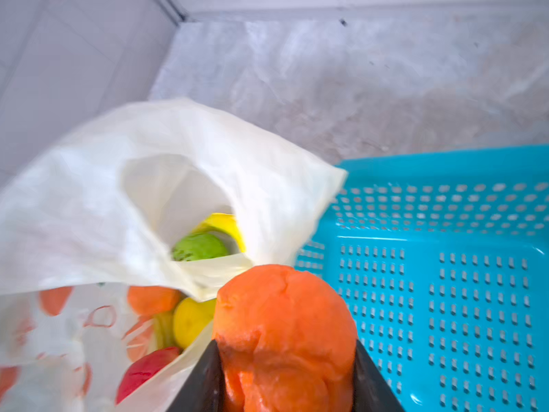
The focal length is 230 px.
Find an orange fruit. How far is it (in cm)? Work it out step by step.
Pixel: (282, 303)
Edge pixels: (212, 338), (357, 338)
Span in pixels = 357 - 212 = 145 px
True span ~ 5.2 cm
Distance from the camera = focal length * true span / span in pixels = 230 * 5.2 / 145 = 8.2 cm
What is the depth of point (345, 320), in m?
0.086
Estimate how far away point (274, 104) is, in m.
0.373
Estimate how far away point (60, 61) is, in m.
0.443
